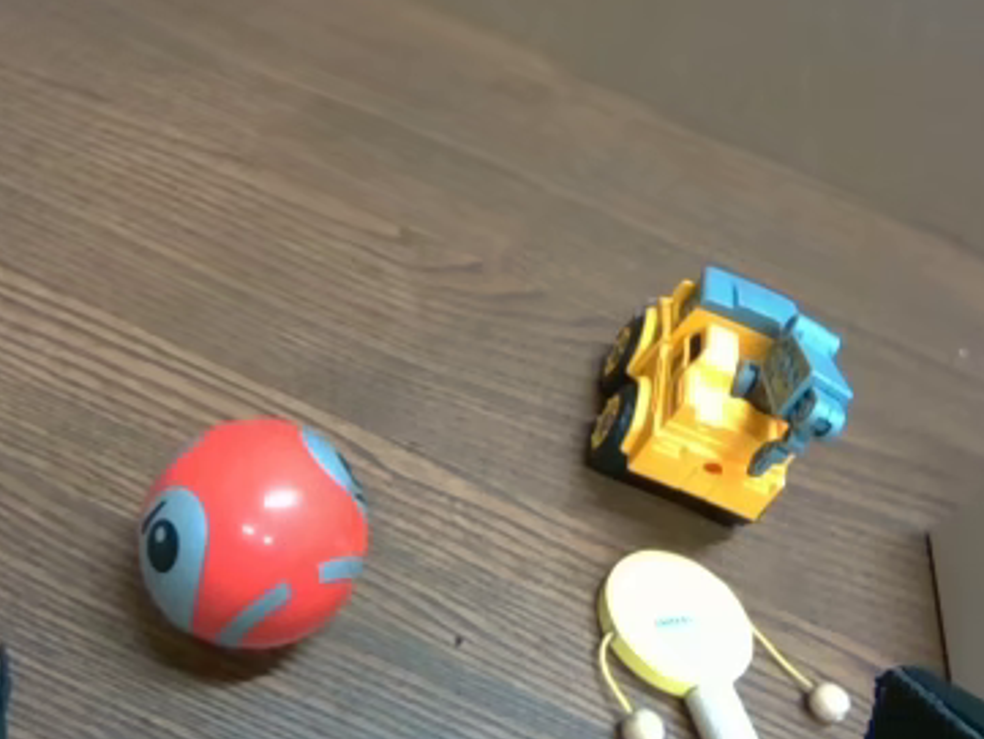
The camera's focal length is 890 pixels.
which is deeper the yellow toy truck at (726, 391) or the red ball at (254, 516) The yellow toy truck
